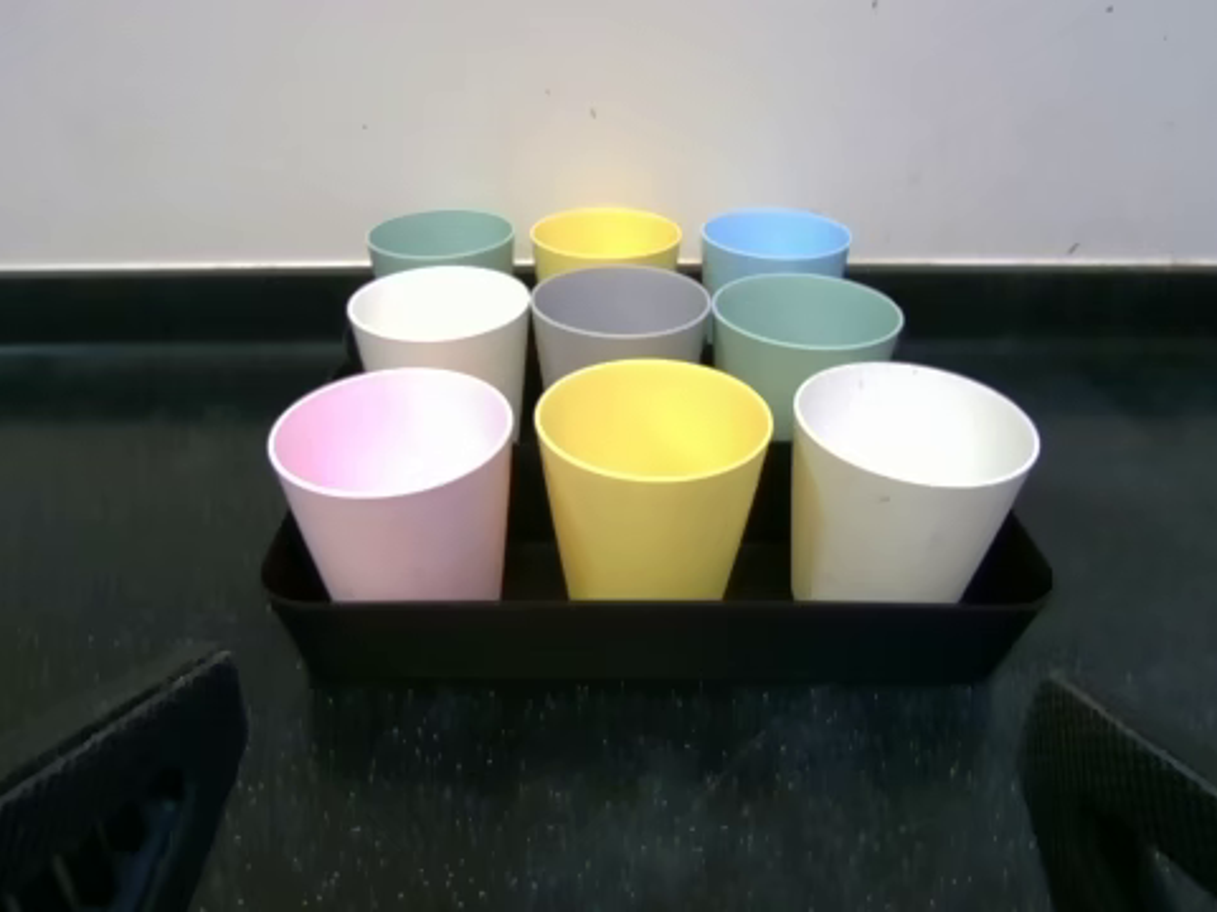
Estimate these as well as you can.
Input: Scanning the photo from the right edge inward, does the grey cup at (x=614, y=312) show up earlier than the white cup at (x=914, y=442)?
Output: no
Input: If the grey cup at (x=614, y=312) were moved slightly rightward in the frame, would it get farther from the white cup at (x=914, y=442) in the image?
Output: no
